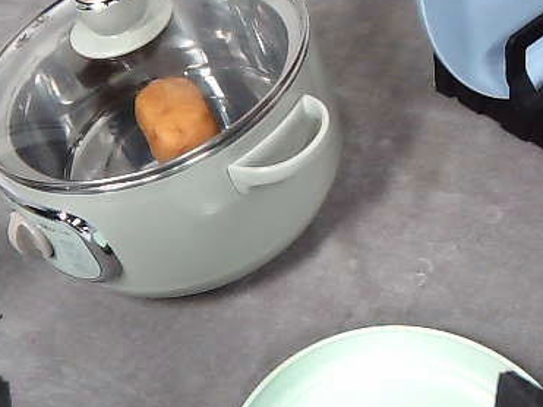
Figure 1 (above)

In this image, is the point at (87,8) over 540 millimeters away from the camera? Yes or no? no
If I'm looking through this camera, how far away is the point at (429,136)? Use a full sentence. From the viewpoint of this photo, the point at (429,136) is 532 millimeters away.
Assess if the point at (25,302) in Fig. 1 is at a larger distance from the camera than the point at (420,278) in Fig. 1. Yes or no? yes
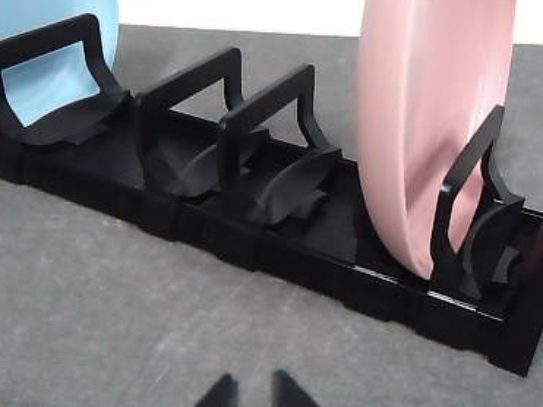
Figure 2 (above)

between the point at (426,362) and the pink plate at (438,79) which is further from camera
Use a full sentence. Comparing the point at (426,362) with the pink plate at (438,79), the object at greater depth is the pink plate at (438,79).
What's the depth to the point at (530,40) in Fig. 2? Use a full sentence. The estimated depth of the point at (530,40) in Fig. 2 from the camera is 703 millimeters.
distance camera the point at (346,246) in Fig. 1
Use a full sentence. The range from the camera to the point at (346,246) in Fig. 1 is 482 millimeters.
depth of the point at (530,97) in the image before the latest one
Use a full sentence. The point at (530,97) in the image before the latest one appears at a camera distance of 496 millimeters.
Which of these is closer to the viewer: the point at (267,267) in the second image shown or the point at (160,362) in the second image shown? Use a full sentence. Of the two, the point at (267,267) in the second image shown and the point at (160,362) in the second image shown, the one nearest the camera is the point at (160,362) in the second image shown.
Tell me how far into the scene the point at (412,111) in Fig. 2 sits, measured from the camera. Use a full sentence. By my estimate, the point at (412,111) in Fig. 2 is 338 millimeters from the camera.
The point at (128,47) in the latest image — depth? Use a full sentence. The range from the camera to the point at (128,47) in the latest image is 636 millimeters.
